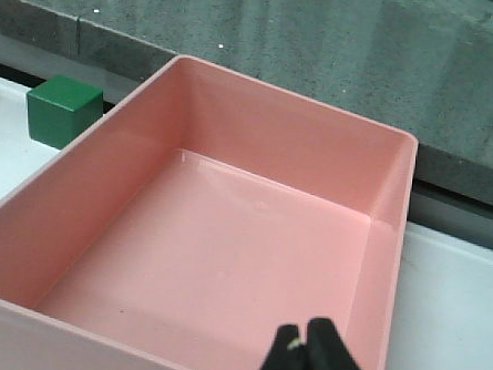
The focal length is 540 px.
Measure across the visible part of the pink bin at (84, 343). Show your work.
True size ~ 23.8 cm
Edges: (8, 196), (389, 329)
Size in pixels = sqrt((389 - 8)**2 + (329 - 196)**2) = 404 px
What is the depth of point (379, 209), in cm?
52.9
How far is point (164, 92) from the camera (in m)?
0.489
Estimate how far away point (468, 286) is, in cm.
52.6
